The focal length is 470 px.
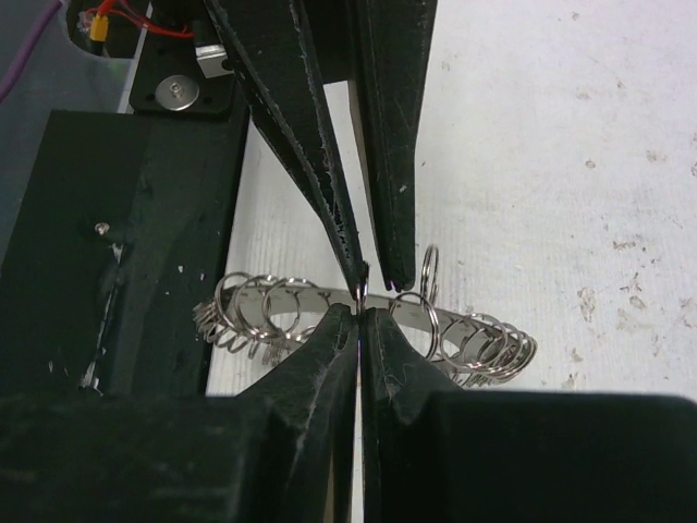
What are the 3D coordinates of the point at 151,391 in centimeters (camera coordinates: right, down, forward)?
(-11.1, 7.4, 27.3)

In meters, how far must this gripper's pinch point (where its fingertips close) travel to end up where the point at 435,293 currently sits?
0.14

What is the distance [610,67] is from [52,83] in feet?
1.36

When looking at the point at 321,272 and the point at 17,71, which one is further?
the point at 17,71

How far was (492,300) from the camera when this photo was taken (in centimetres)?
28.9

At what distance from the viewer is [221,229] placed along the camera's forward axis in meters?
0.31

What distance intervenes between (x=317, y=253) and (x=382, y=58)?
19.7 cm

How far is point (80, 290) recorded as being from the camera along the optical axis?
29.2cm

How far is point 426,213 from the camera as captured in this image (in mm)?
310

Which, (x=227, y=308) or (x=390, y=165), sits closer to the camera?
(x=390, y=165)

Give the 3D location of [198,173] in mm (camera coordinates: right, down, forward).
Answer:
(-99, -58, 319)

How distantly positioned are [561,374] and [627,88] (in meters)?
0.23

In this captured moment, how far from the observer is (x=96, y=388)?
273 millimetres

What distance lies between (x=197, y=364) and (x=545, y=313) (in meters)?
0.21

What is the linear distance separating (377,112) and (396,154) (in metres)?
0.01

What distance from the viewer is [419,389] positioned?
0.08 m

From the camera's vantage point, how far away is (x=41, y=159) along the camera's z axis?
322mm

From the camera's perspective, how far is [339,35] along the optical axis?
0.14 m

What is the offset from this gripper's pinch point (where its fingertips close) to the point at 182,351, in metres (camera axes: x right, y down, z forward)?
(-0.100, 0.035, 0.131)

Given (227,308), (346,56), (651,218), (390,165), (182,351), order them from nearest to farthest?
1. (390,165)
2. (346,56)
3. (227,308)
4. (182,351)
5. (651,218)

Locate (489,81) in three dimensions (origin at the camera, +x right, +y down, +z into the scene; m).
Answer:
(0.105, -0.134, 0.346)

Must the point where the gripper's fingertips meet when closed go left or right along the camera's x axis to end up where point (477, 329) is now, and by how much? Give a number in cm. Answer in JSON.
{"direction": "right", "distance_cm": 4.2}

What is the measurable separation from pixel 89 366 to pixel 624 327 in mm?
319

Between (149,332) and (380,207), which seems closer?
(380,207)

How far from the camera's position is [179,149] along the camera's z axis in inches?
12.79

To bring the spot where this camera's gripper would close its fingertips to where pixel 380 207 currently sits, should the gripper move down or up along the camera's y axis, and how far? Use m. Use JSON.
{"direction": "up", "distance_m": 0.032}

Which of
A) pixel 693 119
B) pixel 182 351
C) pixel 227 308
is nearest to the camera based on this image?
pixel 227 308
